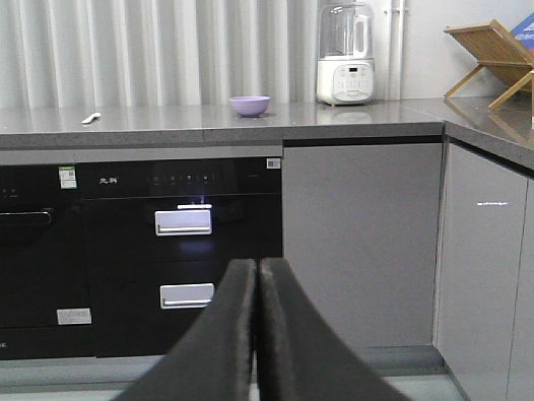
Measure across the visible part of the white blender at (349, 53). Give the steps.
Actual size ≈ 19.8 cm
Endpoints: (319, 53), (372, 53)
Apparent size = 372 - 319 = 53 px
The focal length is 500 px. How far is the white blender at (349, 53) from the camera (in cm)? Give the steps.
Distance from the camera = focal length · actual size / apparent size = 500 · 19.8 / 53 = 186.8 cm
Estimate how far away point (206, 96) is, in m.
2.042
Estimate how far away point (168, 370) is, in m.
0.074
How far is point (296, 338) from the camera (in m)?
0.083
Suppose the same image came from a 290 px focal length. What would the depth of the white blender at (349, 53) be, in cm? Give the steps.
Distance from the camera = focal length · actual size / apparent size = 290 · 19.8 / 53 = 108.3 cm
